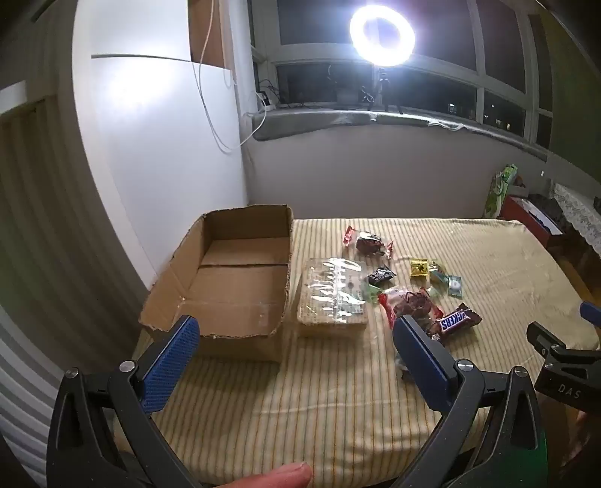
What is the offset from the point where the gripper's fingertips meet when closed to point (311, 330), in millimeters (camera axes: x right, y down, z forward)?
(17, 54, 114)

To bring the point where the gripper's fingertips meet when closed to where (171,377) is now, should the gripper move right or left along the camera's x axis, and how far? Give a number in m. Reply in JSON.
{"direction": "left", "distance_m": 0.049}

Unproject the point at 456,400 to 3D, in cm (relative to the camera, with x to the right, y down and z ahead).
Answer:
(4.7, 4.4, 4.5)

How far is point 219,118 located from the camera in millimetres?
553

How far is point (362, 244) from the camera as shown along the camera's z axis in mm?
361

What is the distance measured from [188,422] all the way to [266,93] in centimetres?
133.7

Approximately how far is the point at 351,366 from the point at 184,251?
0.286 metres

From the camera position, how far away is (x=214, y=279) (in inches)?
13.38

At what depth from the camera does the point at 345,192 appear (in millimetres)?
867

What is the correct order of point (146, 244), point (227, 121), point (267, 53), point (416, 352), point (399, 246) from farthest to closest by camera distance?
point (267, 53) > point (227, 121) > point (399, 246) > point (146, 244) > point (416, 352)

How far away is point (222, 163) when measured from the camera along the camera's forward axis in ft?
1.978

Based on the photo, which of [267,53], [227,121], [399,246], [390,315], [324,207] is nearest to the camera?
[390,315]

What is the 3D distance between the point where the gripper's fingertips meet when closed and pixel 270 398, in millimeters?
136

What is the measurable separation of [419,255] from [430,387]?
1.105 feet

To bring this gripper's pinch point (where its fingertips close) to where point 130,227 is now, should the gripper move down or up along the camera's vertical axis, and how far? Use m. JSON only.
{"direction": "up", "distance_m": 0.066}

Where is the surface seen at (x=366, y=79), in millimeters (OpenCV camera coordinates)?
(451, -1100, 1144)

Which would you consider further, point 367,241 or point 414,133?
point 414,133

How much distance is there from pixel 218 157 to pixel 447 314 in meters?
0.629

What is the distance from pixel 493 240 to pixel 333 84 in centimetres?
133.9

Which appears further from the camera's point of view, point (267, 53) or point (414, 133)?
point (267, 53)

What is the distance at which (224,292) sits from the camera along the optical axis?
31.6cm

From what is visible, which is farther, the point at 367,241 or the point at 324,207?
the point at 324,207

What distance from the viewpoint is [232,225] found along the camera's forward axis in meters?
0.412

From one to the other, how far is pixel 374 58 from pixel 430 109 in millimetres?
931

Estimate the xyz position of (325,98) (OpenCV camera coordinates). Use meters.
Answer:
(0.190, -0.975, 1.253)

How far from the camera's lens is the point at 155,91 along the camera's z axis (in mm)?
268

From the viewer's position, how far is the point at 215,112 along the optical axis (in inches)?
20.69
